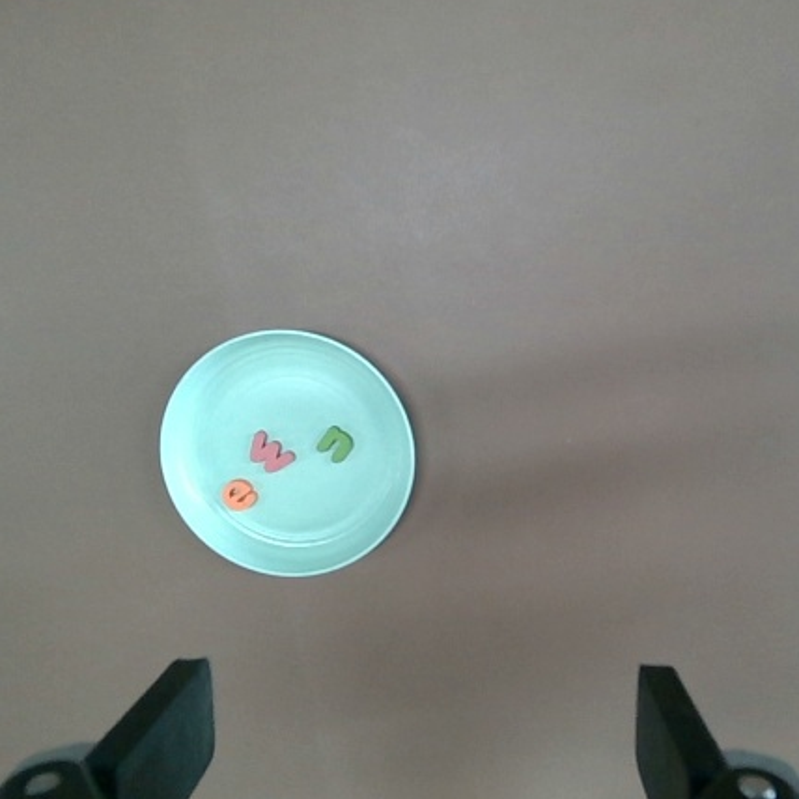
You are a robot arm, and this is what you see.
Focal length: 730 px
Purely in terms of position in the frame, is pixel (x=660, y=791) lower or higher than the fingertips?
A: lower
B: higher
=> A
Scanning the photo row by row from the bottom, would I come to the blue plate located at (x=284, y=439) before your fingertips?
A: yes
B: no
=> B
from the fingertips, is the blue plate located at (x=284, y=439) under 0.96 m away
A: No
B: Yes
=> B
